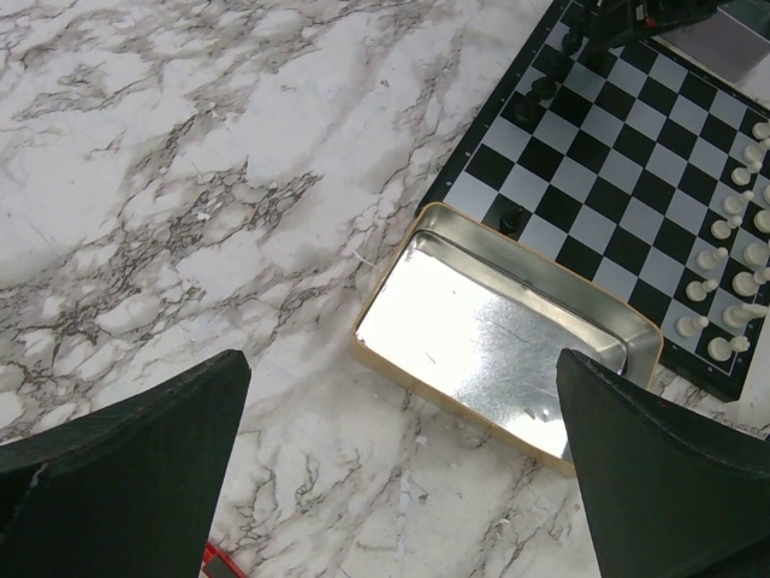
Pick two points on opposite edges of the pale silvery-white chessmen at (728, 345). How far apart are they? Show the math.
Real span ≈ 2.8 cm
Opposite edges: (709, 355), (744, 337)
Span in the image = √((744 − 709)² + (355 − 337)²) = 39 px
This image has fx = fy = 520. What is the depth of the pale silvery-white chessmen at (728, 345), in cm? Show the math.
Depth = focal length × real span / span in the image = 520 × 2.8 / 39 = 37.3 cm
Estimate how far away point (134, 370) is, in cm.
33.7
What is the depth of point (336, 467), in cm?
34.2
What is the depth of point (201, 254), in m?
0.367
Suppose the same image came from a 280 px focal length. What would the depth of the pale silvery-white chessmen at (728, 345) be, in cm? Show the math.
Depth = focal length × real span / span in the image = 280 × 2.8 / 39 = 20.1 cm
